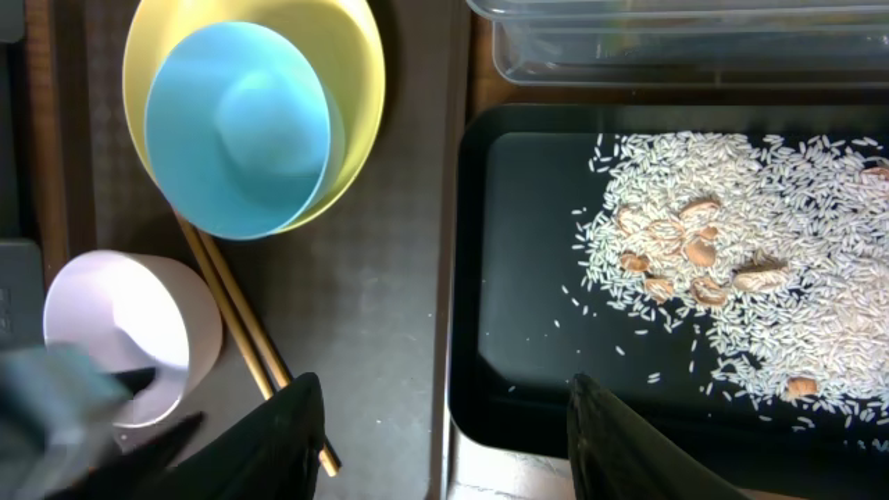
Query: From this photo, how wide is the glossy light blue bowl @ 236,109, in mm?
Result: approximately 113 mm
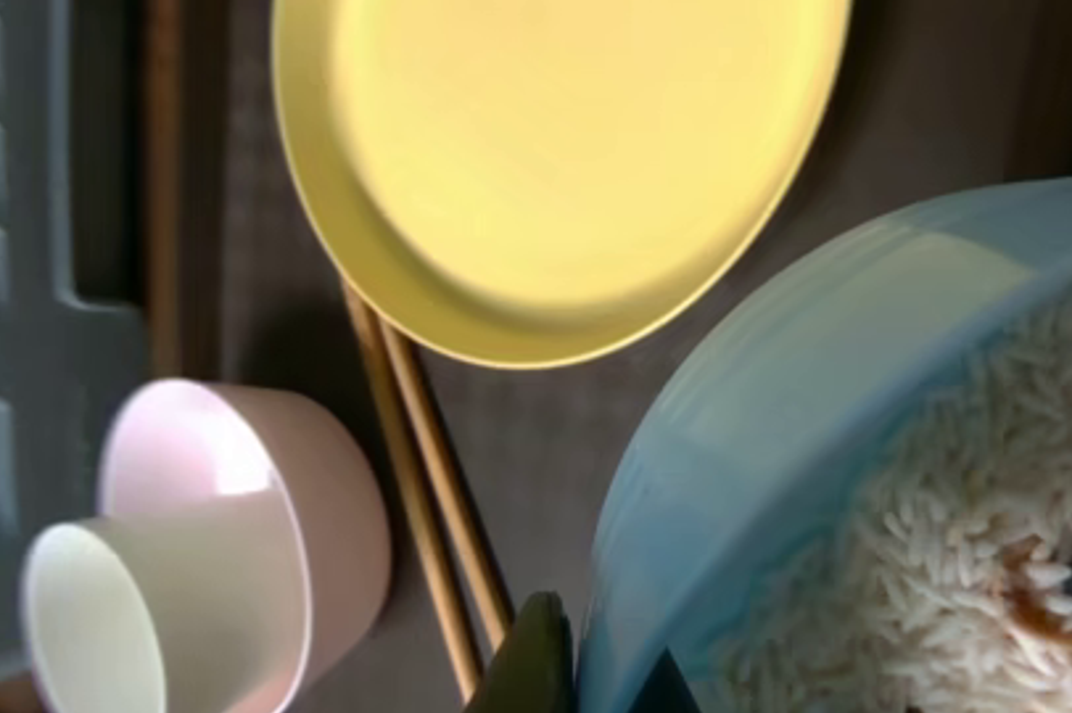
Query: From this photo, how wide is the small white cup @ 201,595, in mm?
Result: approximately 125 mm
